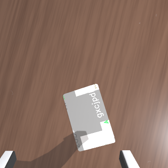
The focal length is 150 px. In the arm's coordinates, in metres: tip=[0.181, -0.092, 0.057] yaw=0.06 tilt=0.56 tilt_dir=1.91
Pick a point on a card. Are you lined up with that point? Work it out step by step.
Card: at (88, 118)
Going straight down, the gripper lands at: (78, 142)
Gap right in the picture ≈ 0.015 m
Gap up in the picture ≈ 0.034 m
Picture right, in the arm's axes = (cos(yaw), sin(yaw)) = (cos(0.06), sin(0.06)) = (0.998, 0.060)
Picture up, in the arm's axes = (-sin(yaw), cos(yaw)) = (-0.060, 0.998)
Move = gap right × picture right + gap up × picture up = 0.015 × (0.998, 0.060) + 0.034 × (-0.060, 0.998) = (0.013, 0.035) m
Goal = tip + move = (0.181, -0.092) + (0.013, 0.035) = (0.194, -0.057) m
Distance to move = √(0.013² + 0.035²) = 0.037 m
Lined up (within 0.02 m)? 0.037 ≥ 0.02, so no
